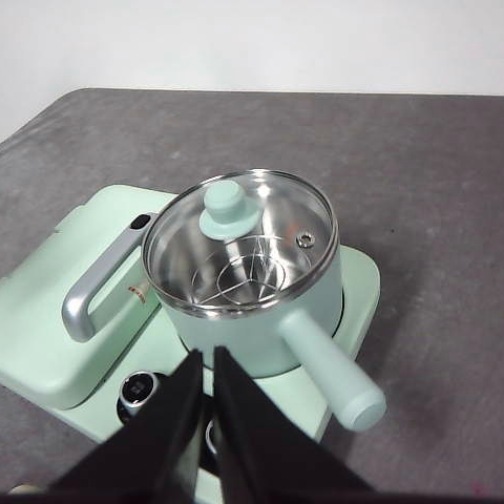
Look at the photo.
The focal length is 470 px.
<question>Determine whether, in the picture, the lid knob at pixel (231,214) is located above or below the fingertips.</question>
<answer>Above</answer>
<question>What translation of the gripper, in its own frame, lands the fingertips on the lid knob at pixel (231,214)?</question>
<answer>Right 0.7 inches / down 1.2 inches / forward 9.3 inches</answer>
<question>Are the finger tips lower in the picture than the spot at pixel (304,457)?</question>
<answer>No</answer>
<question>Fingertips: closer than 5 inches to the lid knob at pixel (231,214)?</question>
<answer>No</answer>
